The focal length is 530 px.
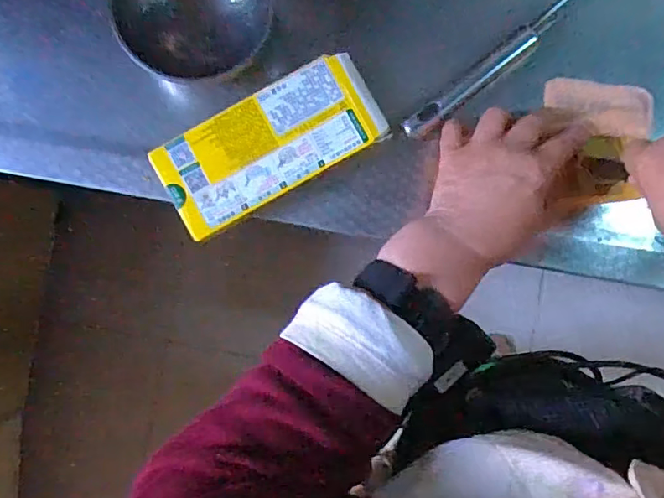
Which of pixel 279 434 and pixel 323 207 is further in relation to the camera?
pixel 323 207

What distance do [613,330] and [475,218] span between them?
0.177 m

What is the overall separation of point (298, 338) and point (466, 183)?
15.0 centimetres

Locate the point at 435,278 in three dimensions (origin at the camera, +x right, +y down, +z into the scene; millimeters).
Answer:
(61, 18, 314)

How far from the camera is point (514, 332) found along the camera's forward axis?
42.9 centimetres

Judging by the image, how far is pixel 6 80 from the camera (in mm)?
400

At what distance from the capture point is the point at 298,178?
0.386 meters

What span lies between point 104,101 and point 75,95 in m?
0.021

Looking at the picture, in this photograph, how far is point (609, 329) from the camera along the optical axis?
41.7 centimetres

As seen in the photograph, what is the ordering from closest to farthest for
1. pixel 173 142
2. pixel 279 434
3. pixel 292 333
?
pixel 279 434, pixel 292 333, pixel 173 142

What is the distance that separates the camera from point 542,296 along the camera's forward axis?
1.405 feet

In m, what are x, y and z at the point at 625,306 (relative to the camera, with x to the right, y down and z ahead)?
(0.228, 0.045, 0.412)

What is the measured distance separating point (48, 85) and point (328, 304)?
280mm

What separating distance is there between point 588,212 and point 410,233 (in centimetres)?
17.4

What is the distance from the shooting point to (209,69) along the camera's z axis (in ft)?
1.249

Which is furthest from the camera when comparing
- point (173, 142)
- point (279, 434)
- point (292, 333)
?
point (173, 142)

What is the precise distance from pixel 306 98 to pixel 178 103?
0.357 feet

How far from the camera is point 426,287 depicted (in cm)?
31.2

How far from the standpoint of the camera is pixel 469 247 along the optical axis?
1.062 feet

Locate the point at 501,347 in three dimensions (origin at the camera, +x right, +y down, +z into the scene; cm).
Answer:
(13.7, 8.0, 42.8)

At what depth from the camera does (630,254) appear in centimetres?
40.6

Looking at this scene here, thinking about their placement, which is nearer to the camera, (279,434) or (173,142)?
(279,434)
